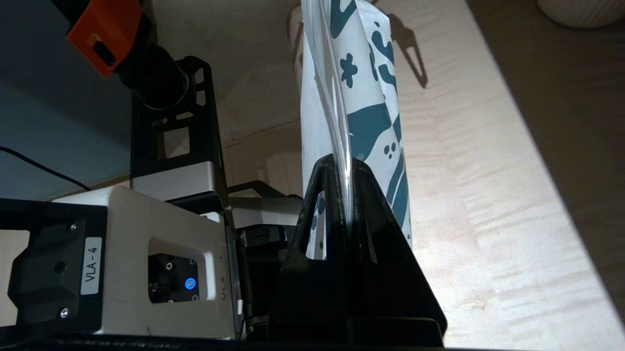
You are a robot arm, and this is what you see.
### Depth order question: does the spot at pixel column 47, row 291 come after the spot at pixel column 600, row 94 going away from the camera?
no

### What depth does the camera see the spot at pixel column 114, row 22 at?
15.1 inches

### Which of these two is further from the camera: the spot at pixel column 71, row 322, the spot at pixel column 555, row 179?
the spot at pixel column 555, row 179

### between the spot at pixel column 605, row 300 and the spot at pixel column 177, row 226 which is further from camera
the spot at pixel column 177, row 226

